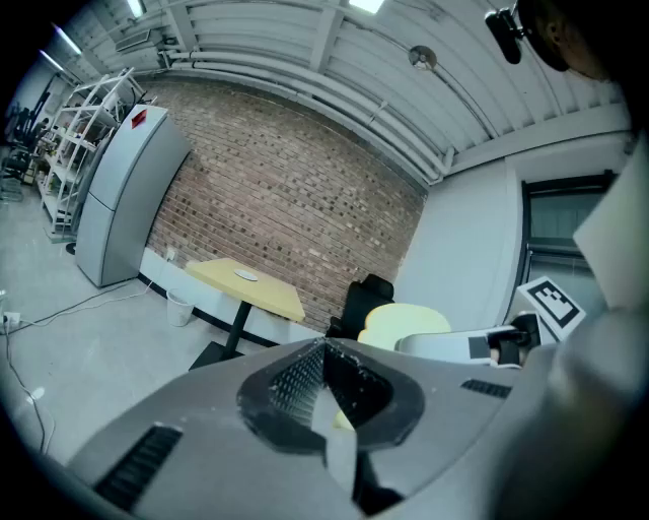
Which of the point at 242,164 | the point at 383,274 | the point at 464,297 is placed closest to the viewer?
the point at 464,297

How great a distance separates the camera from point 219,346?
1.058 metres

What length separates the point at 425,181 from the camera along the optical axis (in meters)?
1.782

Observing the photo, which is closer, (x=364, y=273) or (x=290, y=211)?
(x=290, y=211)

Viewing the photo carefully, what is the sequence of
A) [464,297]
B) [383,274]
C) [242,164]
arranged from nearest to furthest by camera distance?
[464,297] < [242,164] < [383,274]

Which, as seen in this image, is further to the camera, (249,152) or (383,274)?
(383,274)

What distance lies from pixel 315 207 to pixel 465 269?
4.998ft

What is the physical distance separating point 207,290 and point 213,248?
0.422 m

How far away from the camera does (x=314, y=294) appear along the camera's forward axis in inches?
61.10

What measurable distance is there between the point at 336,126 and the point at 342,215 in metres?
1.134

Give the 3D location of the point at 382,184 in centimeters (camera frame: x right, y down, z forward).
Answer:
(69.0, -91.5, 165.4)

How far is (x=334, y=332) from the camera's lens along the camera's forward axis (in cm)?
112.3

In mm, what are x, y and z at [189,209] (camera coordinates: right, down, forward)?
(-1359, -513, 1195)

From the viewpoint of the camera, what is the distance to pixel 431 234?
1.569 meters

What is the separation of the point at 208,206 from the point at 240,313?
1.109 m

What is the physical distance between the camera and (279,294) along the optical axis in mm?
910

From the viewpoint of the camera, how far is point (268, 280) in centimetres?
109.6

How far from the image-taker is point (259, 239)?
1384 millimetres

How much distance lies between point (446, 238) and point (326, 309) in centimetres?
150.4

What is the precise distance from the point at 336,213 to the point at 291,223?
469mm

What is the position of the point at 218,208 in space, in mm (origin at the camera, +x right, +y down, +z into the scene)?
(-1033, -507, 1272)

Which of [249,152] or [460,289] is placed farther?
[249,152]

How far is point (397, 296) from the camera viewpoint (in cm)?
166.4
